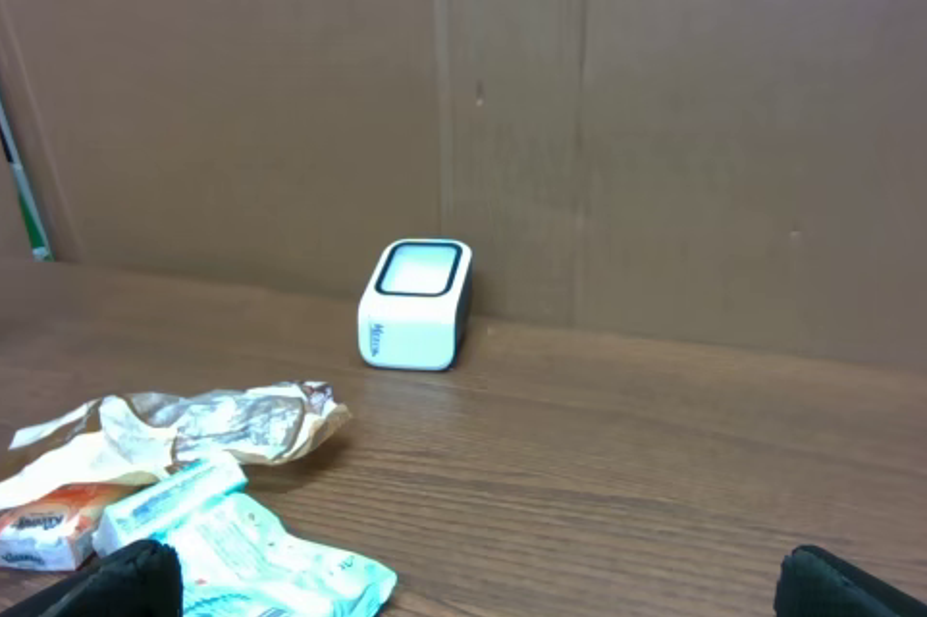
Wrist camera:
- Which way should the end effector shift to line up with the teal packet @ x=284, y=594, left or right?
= left
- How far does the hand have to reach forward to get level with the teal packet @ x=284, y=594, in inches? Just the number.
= 6
